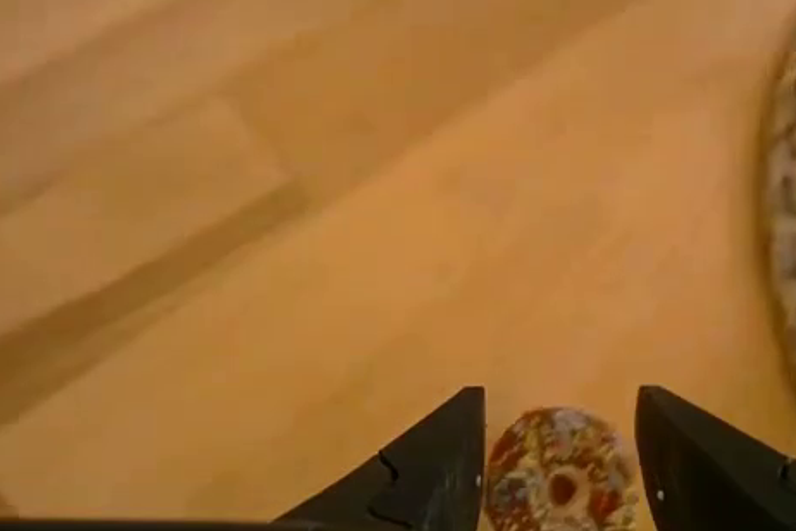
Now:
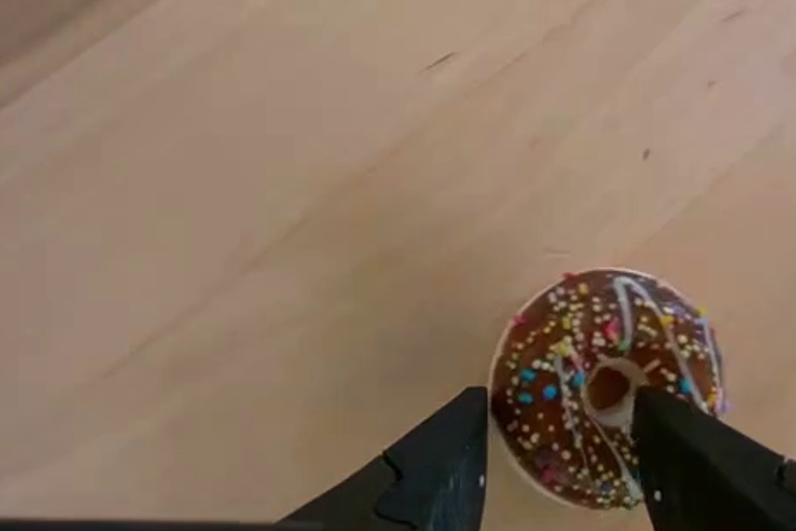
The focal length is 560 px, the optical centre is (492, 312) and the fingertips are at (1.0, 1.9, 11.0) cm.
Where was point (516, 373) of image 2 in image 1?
[497, 483]
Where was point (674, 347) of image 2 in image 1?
[601, 453]
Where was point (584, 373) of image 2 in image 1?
[543, 478]
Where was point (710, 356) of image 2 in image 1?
[624, 455]
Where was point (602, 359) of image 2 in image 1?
[554, 467]
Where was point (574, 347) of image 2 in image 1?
[534, 459]
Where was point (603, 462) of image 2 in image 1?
out of view
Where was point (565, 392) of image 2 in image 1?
[531, 492]
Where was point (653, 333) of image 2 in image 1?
[585, 445]
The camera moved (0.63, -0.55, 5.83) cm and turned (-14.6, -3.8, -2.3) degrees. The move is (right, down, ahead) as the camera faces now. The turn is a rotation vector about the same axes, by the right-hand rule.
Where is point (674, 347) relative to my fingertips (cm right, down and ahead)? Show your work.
Same point in image 1: (601, 453)
Lens distortion: small
With the camera's turn undone = (601, 453) rotated by (14.6, 3.8, 2.3) degrees = (633, 313)
Disparity in x = 633 - 674 = -41 px
Pixels from centre = 633 - 492 = 141 px
Depth = (focal length * move right - pixels from centre * move ahead) / disparity = (560 * 0.63 - 141 * 5.83) / (-41) = (352.8 - 822.03) / (-41) = -469.23 / (-41) = 11.4 cm
Right of the camera = (x - centre x) * depth / focal length = (674 - 492) * 11.4 / 560 = 3.7 cm
Down from the camera = (y - centre y) * depth / focal length = (347 - 312) * 11.4 / 560 = 0.7 cm
From the fingertips = (right, down, depth) - fingertips = (3.7, 0.7, 11.4) - (1.0, 1.9, 11.0) = (2.7, -1.2, 0.4) cm
Between the fingers? maybe
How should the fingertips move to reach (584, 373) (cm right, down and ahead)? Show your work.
Same point in image 1: (543, 478)
Lens distortion: small
With the camera's turn undone = (543, 478) rotated by (14.6, 3.8, 2.3) degrees = (574, 334)
Disparity in y = 334 - 373 = -39 px
Pixels from centre = 334 - 312 = 22 px
Depth = (focal length * move down - pixels from centre * move ahead) / disparity = (560 * (-0.55) - 22 * 5.83) / (-39) = (-308 - 128.26) / (-39) = -436.26 / (-39) = 11.2 cm
Right of the camera = (x - centre x) * depth / focal length = (584 - 492) * 11.2 / 560 = 1.8 cm
Down from the camera = (y - centre y) * depth / focal length = (373 - 312) * 11.2 / 560 = 1.2 cm
From the fingertips = (right, down, depth) - fingertips = (1.8, 1.2, 11.2) - (1.0, 1.9, 11.0) = (0.8, -0.7, 0.2) cm
Between the fingers? yes
